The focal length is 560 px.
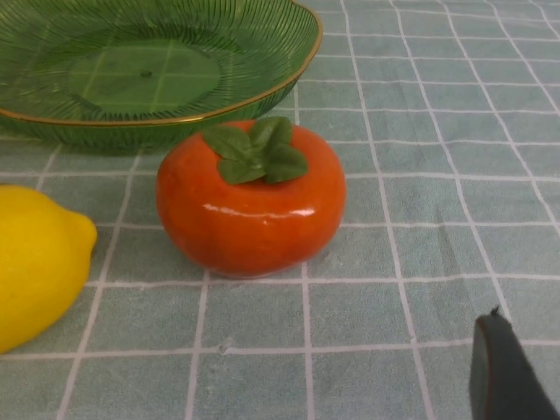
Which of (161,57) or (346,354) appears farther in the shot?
(161,57)

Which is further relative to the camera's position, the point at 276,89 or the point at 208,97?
the point at 208,97

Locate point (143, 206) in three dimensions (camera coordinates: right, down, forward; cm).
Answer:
(-7.4, -0.2, 31.4)

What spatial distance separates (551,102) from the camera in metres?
0.403

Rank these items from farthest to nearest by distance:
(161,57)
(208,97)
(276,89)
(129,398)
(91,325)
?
1. (161,57)
2. (208,97)
3. (276,89)
4. (91,325)
5. (129,398)

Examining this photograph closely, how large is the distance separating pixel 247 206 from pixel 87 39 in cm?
28.7

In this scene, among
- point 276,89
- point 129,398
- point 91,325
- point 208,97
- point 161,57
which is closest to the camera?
point 129,398

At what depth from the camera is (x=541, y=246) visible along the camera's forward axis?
294 millimetres

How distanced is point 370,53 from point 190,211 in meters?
0.271

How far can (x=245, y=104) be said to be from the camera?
1.079 ft

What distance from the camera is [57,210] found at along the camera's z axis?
0.802 ft

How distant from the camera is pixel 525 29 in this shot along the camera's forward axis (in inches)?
19.40

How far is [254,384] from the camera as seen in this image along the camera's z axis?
0.235 metres

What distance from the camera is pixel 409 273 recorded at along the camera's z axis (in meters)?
0.280

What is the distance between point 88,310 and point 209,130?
9.8 centimetres

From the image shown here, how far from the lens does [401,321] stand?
25.8cm

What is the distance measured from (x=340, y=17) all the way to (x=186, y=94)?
18.0 centimetres

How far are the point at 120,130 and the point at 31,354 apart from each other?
4.83 inches

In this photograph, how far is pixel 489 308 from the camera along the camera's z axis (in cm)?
26.3

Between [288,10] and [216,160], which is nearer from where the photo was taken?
[216,160]

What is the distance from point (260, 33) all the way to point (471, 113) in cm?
17.8

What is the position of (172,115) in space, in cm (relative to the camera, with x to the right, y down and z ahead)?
(-7.0, -6.2, 38.2)

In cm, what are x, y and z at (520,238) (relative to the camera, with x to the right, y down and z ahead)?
(13.2, 1.6, 29.8)
